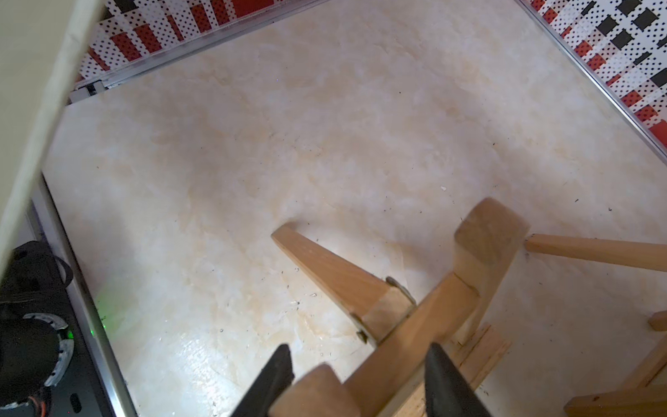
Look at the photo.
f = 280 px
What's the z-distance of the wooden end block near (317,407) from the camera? 6.7 cm.
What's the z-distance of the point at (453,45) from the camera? 41.9 cm.
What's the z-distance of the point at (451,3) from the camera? 44.5 cm.
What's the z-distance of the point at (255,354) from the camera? 29.1 cm.
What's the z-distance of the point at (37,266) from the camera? 29.8 cm.
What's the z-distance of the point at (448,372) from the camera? 7.9 cm.
